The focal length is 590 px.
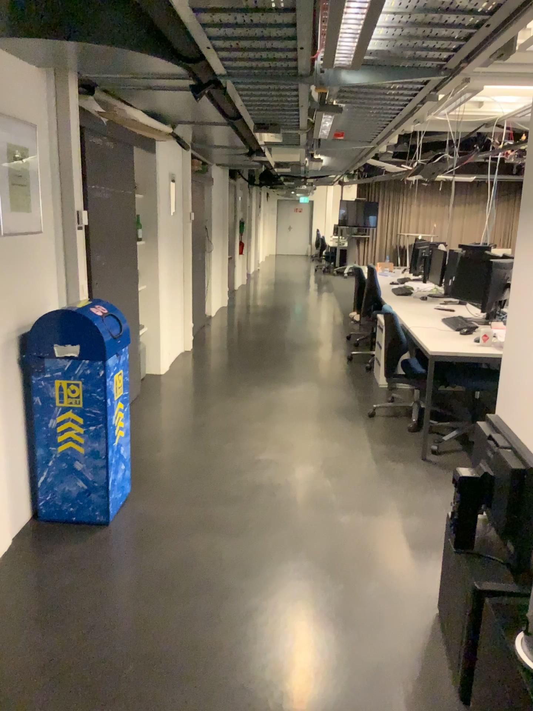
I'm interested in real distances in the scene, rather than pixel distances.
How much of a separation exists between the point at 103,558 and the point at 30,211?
1634 millimetres

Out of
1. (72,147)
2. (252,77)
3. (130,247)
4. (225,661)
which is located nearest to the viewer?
(225,661)

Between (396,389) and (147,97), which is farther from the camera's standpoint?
(396,389)

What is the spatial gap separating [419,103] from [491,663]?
267cm

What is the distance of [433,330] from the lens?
427cm

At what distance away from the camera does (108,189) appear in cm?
400

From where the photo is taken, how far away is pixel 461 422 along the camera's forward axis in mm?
4223

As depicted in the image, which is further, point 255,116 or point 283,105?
point 255,116

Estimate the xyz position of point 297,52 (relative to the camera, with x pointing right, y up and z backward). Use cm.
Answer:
(12, 108, -218)

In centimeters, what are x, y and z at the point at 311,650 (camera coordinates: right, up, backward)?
(16, -109, -213)

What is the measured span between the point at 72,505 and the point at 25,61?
2067 mm

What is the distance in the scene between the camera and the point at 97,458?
289 cm

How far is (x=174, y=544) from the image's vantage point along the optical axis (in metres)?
2.78

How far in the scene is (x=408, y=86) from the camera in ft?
9.10

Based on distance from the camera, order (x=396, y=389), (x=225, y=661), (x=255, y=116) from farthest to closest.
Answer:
(x=396, y=389), (x=255, y=116), (x=225, y=661)

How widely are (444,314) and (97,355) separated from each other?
293 centimetres

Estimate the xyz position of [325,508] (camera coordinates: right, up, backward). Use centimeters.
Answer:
(32, -86, -316)

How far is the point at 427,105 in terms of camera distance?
10.6 feet

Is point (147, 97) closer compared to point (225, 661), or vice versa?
point (225, 661)

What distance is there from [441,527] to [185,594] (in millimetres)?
1338

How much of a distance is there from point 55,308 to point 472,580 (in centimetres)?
232

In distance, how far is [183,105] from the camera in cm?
410

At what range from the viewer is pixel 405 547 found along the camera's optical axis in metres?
2.80
